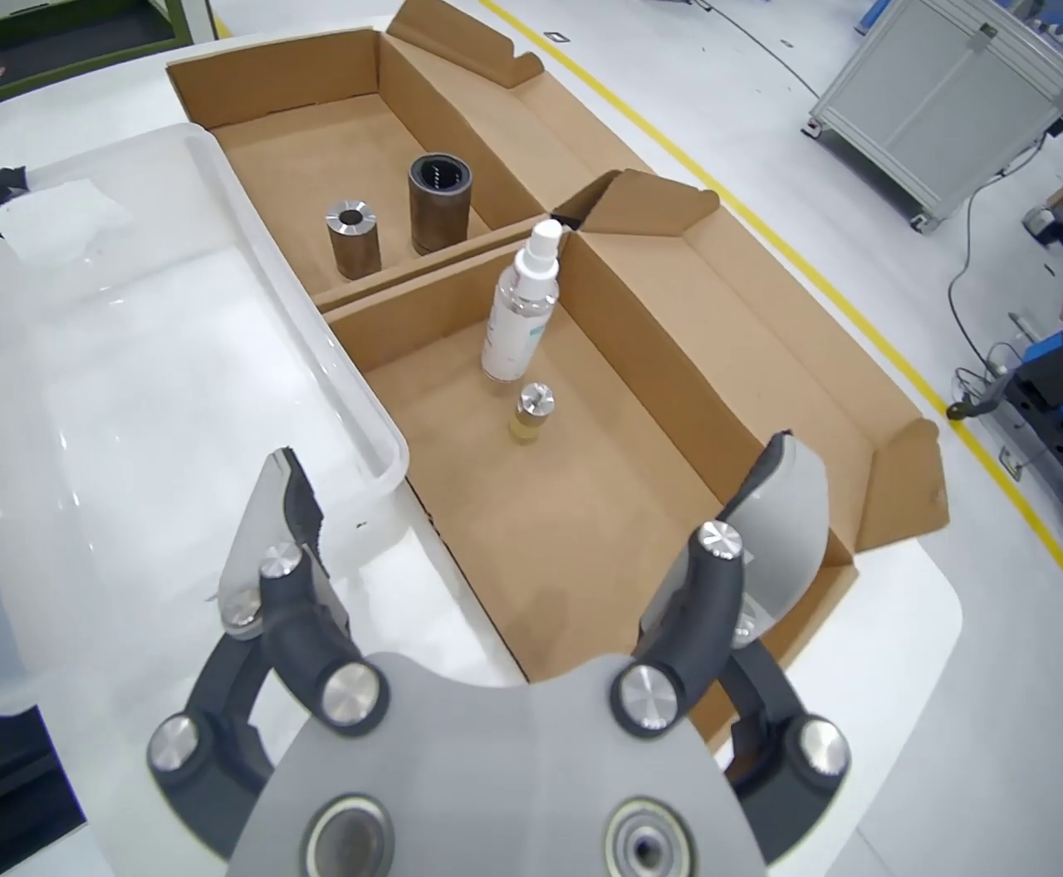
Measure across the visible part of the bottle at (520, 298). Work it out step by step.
Real span: about 4.0 cm
Edges: (495, 290), (553, 309)
Span in the image = sqrt((553 - 495)^2 + (309 - 290)^2) = 61 px
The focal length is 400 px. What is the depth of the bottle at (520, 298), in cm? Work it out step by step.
Distance = focal length * real span / span in the image = 400 * 4.0 / 61 = 26.2 cm
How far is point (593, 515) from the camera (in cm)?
30.5
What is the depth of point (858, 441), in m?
0.381
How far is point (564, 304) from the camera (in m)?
0.378
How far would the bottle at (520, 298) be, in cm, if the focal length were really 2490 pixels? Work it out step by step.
Distance = focal length * real span / span in the image = 2490 * 4.0 / 61 = 163.3 cm
